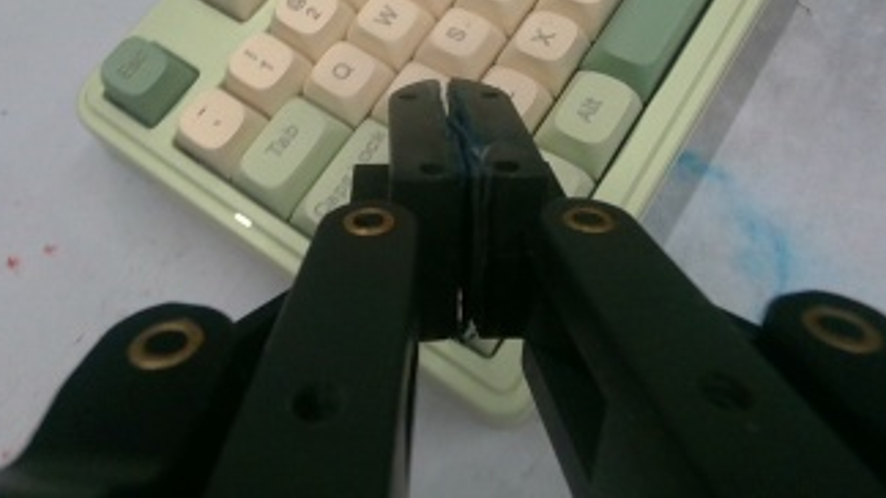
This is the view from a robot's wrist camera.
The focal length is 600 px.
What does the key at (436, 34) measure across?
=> 16 millimeters
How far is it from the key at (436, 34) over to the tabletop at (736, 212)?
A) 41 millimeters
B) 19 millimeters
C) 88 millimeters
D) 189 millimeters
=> C
